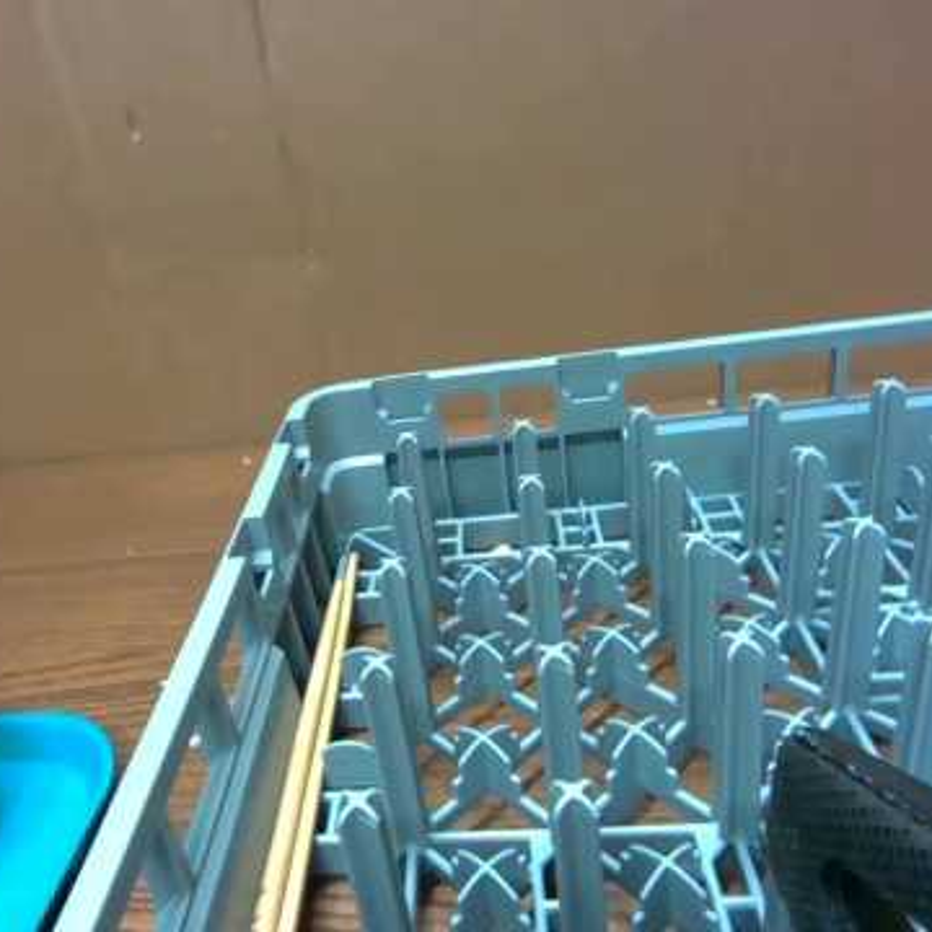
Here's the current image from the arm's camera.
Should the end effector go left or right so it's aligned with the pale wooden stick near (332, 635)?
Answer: Left
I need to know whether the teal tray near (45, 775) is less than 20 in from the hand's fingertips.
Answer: Yes
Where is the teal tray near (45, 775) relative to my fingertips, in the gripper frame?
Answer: Left by 14 cm; down by 21 cm; forward by 20 cm
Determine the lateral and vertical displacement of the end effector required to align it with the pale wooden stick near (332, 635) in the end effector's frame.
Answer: Left by 2 cm; down by 15 cm
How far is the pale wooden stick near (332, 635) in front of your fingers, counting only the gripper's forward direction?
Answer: 23 cm
